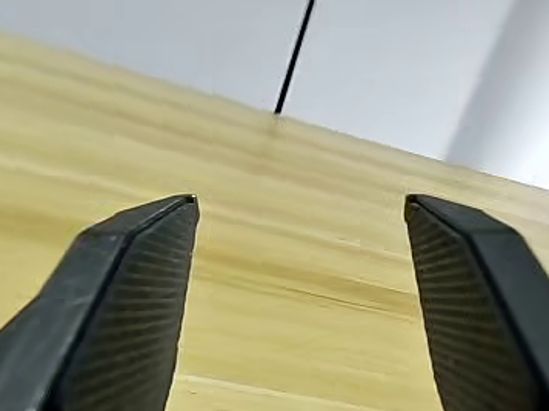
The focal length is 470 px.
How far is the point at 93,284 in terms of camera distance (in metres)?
0.066

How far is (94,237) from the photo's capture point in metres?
0.075

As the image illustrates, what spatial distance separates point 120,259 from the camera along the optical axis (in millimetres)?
70

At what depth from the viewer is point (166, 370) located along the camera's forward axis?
0.284 ft

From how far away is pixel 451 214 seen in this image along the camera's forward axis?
0.079m

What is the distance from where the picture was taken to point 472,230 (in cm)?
7.2

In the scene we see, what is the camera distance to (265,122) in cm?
76.3
